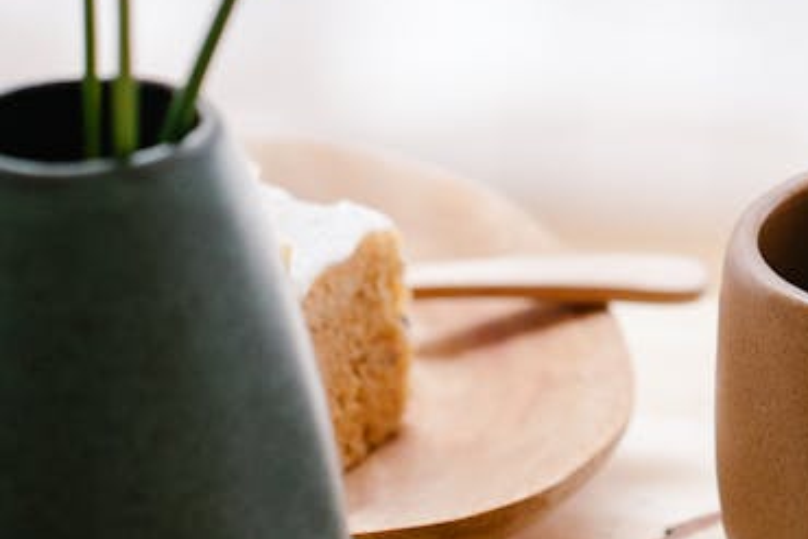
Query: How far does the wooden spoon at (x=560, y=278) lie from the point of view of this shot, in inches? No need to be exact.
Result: 34 in.
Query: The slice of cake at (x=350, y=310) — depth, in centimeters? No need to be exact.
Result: 82 cm.
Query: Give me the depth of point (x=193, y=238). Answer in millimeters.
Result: 620 mm.
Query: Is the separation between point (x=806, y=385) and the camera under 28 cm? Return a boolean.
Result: False
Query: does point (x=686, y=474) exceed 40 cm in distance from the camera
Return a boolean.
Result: True
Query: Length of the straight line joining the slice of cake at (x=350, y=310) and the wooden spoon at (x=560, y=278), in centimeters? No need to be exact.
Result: 7 cm.
